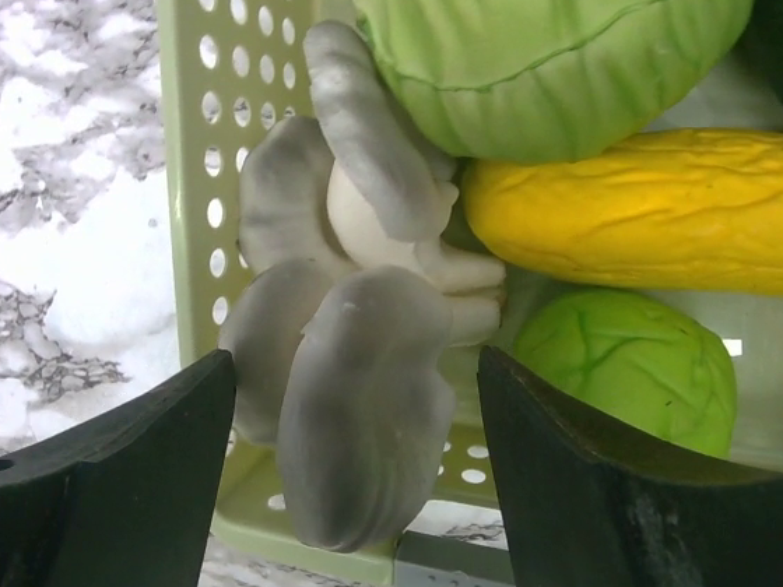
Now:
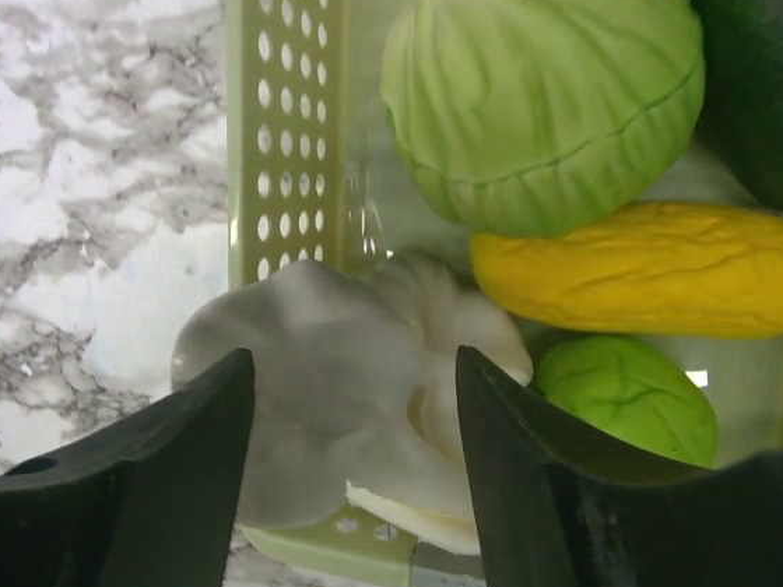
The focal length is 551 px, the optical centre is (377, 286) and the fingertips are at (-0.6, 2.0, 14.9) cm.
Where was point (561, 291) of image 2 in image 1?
[569, 236]
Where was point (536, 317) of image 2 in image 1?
[536, 268]
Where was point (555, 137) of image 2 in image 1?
[579, 10]
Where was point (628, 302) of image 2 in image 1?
[651, 249]
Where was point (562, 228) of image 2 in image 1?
[591, 140]
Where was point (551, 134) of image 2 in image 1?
[573, 7]
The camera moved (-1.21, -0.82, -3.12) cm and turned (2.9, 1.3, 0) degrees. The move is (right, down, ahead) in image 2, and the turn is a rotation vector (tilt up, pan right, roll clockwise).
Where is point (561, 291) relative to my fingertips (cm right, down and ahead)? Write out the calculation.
Match in image 1: (569, 236)
Lens distortion: small
Without the rotation = (569, 236) rotated by (-2.9, -1.3, 0) degrees = (554, 264)
Parallax in y = 264 - 291 = -27 px
Pixels from centre = 264 - 286 = -22 px
Depth = (focal length * move down - pixels from centre * move ahead) / parallax = (551 * (-0.82) - (-22) * (-3.12)) / (-27) = (-451.82 - 68.64) / (-27) = -520.46 / (-27) = 19.3 cm
Right of the camera = (x - centre x) * depth / focal length = (561 - 377) * 19.3 / 551 = 6.4 cm
Down from the camera = (y - centre y) * depth / focal length = (291 - 286) * 19.3 / 551 = 0.2 cm
Offset = (right, down, depth) - fingertips = (6.4, 0.2, 19.3) - (-0.6, 2.0, 14.9) = (7.0, -1.8, 4.4) cm
Would the fingertips close on that exact spot? no
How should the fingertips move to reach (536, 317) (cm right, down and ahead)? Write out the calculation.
Match in image 1: (536, 268)
Lens distortion: small
Without the rotation = (536, 268) rotated by (-2.9, -1.3, 0) degrees = (522, 296)
Parallax in y = 296 - 317 = -21 px
Pixels from centre = 296 - 286 = 10 px
Depth = (focal length * move down - pixels from centre * move ahead) / parallax = (551 * (-0.82) - 10 * (-3.12)) / (-21) = (-451.82 - (-31.2)) / (-21) = -420.62 / (-21) = 20.0 cm
Right of the camera = (x - centre x) * depth / focal length = (536 - 377) * 20.0 / 551 = 5.8 cm
Down from the camera = (y - centre y) * depth / focal length = (317 - 286) * 20.0 / 551 = 1.1 cm
Offset = (right, down, depth) - fingertips = (5.8, 1.1, 20.0) - (-0.6, 2.0, 14.9) = (6.4, -0.9, 5.1) cm
Would the fingertips close on that exact spot? no
